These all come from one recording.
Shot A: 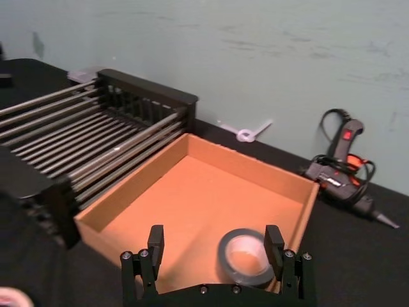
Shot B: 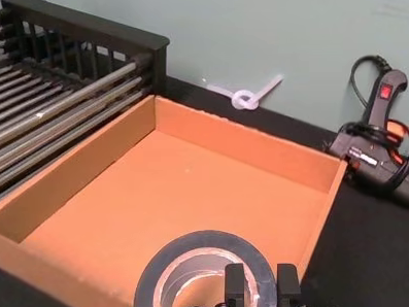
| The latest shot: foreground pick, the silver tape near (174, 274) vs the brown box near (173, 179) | silver tape |
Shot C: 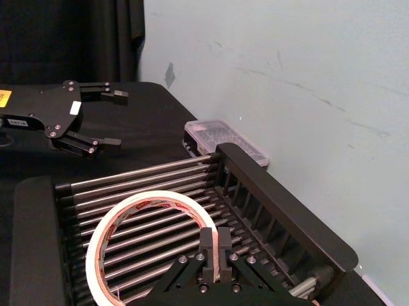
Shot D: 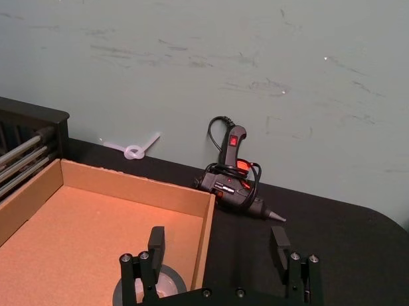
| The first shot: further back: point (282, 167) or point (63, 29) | point (63, 29) |
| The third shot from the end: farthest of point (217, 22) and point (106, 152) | point (217, 22) |
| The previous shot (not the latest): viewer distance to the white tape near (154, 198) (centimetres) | 19.6 |
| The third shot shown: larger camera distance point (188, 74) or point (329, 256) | point (188, 74) |
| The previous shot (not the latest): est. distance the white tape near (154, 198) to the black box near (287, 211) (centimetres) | 14.9 |
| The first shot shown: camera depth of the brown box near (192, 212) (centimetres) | 31.5 |
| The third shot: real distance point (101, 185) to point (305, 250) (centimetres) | 23.7 |
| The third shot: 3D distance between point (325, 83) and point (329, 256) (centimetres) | 20.6 |
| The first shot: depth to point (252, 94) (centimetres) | 42.2 |
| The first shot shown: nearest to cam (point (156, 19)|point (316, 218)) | point (316, 218) |
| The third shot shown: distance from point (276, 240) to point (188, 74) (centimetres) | 46.0 |
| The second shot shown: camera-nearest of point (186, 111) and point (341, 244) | point (341, 244) |
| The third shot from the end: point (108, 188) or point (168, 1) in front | point (108, 188) |
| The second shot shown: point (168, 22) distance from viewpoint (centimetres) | 49.5 |
